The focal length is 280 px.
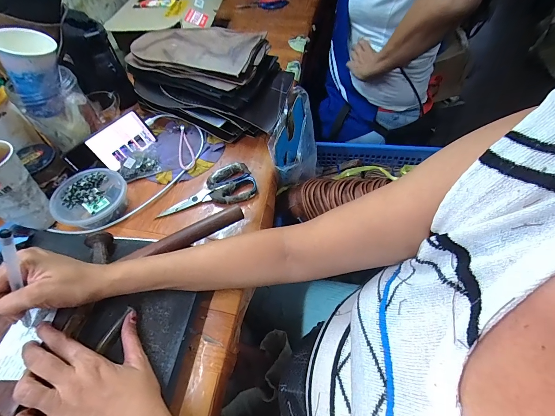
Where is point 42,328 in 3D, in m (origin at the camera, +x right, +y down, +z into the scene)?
(-0.254, 0.130, 0.306)

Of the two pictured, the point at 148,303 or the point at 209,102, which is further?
the point at 209,102

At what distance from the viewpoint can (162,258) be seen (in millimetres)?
348

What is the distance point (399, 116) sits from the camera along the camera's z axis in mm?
836

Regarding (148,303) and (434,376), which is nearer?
(434,376)

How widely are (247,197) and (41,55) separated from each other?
370 mm

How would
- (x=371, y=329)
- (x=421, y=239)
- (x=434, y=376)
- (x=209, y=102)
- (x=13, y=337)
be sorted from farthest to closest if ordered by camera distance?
(x=209, y=102), (x=13, y=337), (x=371, y=329), (x=421, y=239), (x=434, y=376)

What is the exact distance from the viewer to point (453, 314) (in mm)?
210

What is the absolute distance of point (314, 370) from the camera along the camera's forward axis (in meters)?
0.365

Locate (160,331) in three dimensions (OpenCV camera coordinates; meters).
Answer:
(-0.145, 0.153, 0.351)

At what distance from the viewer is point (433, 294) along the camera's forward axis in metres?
0.230

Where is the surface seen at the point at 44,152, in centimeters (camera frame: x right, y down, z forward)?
(-40.9, -9.8, 49.8)

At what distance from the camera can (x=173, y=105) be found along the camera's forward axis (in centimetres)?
59.3

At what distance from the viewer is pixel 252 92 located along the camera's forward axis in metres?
0.558

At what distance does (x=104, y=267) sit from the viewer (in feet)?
1.080

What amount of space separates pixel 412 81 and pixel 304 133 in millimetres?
451

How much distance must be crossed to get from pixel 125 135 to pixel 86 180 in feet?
0.409

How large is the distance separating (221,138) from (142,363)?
1.403 feet

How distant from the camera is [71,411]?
26.2cm

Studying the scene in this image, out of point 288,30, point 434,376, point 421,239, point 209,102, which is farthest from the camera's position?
point 288,30

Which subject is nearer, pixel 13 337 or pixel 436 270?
pixel 436 270

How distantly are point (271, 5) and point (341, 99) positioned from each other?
0.551 metres

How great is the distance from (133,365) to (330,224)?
0.265m
